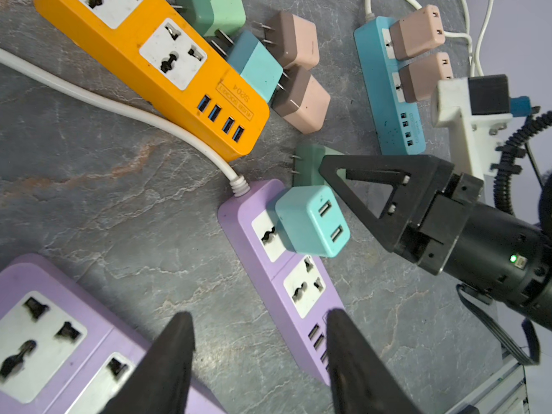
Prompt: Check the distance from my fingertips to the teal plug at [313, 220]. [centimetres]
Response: Approximately 9.0 centimetres

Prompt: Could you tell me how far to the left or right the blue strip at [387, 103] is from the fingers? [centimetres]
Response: Right: 16.1 centimetres

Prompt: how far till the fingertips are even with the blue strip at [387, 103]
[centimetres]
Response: Approximately 26.7 centimetres

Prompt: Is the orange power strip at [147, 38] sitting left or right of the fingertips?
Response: Left

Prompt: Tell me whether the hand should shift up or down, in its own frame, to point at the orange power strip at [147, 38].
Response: Up

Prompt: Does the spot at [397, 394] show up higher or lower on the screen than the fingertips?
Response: Lower

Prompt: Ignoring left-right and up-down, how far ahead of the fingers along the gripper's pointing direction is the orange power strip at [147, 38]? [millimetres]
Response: Approximately 130 millimetres

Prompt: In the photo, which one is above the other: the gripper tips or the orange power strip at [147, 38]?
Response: The orange power strip at [147, 38]

